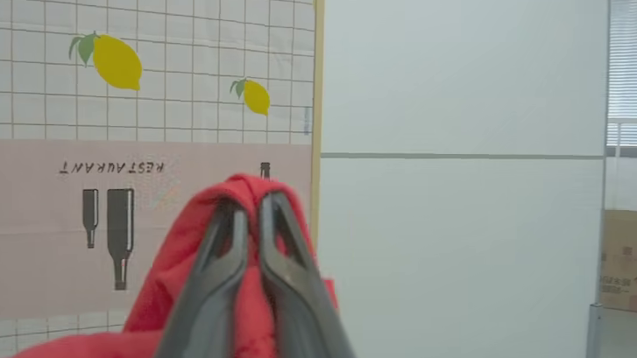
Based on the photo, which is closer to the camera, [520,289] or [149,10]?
[149,10]

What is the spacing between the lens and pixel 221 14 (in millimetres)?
745

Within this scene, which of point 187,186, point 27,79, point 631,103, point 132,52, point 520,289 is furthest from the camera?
point 631,103

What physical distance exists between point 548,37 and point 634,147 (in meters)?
1.806

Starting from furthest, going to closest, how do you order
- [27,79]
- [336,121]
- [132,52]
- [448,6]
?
[448,6], [336,121], [132,52], [27,79]

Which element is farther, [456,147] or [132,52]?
[456,147]

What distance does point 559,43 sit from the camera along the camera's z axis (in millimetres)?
1450

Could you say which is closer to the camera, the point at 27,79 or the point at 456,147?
the point at 27,79

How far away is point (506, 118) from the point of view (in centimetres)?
141.8

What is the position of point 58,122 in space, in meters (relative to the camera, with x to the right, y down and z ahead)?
(-0.424, -0.095, 0.632)

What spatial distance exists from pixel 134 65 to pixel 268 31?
257 millimetres

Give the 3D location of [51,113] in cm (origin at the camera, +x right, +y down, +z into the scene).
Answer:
(-43.2, -10.9, 62.6)

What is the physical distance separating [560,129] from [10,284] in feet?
4.902

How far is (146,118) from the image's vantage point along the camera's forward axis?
700mm

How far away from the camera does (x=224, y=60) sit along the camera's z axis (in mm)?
757

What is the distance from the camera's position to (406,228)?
121.7cm

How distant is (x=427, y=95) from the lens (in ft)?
4.163

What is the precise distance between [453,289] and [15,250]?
1131mm

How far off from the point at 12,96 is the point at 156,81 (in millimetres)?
232

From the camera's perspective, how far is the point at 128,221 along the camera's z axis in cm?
70.2

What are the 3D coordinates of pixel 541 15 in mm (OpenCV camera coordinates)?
(681, -512, 1444)

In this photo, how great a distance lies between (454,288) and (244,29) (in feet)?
3.133

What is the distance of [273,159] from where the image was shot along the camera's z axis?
2.693 feet
